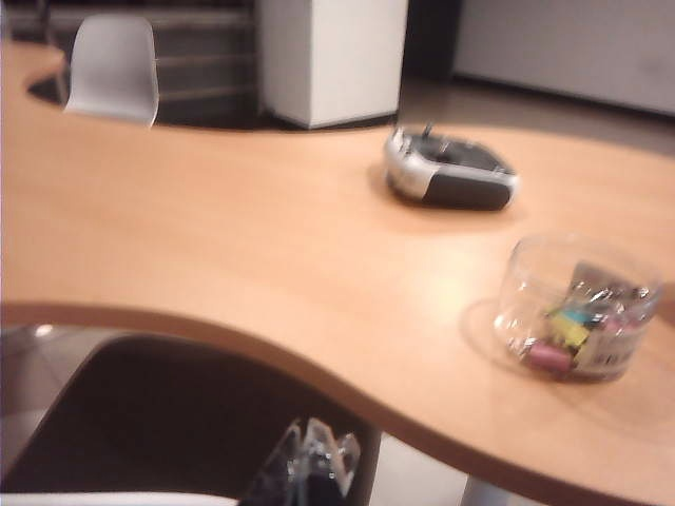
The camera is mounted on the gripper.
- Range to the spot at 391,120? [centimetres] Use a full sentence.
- Seen from the camera, the spot at 391,120 lies at a depth of 387.7 cm.
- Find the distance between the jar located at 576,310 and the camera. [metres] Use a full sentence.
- The depth of the jar located at 576,310 is 0.318 m.
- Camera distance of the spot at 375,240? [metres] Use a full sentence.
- The distance between the lens and the spot at 375,240 is 0.487 m.
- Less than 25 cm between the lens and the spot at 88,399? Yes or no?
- No
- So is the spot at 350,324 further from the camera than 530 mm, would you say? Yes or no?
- No
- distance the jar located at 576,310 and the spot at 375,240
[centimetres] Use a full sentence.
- A string stretched from the jar located at 576,310 to the spot at 375,240 would measure 21.5 cm.
